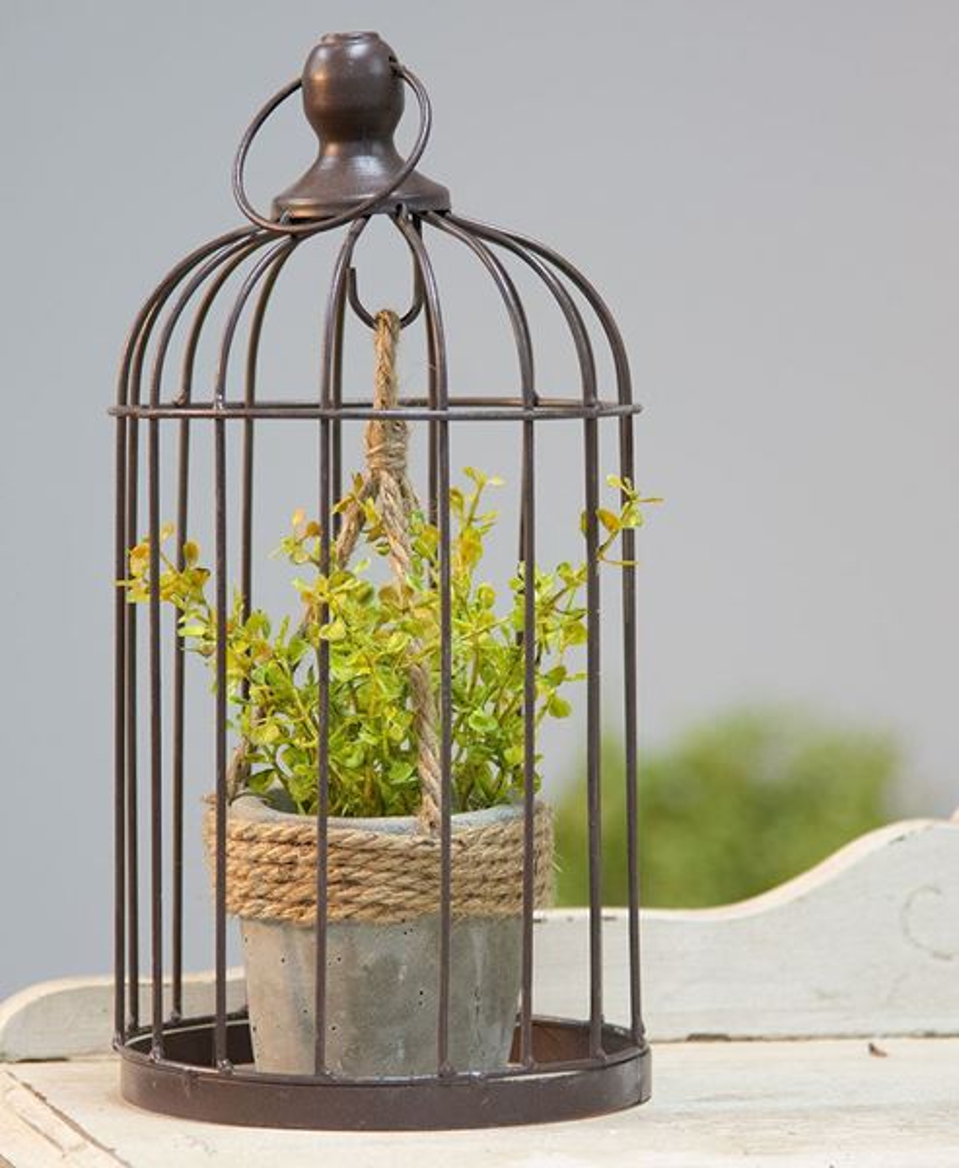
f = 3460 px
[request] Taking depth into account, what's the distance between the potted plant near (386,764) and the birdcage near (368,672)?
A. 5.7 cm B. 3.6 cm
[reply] B
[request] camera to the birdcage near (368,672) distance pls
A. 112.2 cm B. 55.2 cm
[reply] A
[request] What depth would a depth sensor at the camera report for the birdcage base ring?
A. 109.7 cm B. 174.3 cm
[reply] A
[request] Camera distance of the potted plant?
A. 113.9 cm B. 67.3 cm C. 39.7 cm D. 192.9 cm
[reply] A
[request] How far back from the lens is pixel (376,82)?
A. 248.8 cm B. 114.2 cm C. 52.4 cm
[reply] B
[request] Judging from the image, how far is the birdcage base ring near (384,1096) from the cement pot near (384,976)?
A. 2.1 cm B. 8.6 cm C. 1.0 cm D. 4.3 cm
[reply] D
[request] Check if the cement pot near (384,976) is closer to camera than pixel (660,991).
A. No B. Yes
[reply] B
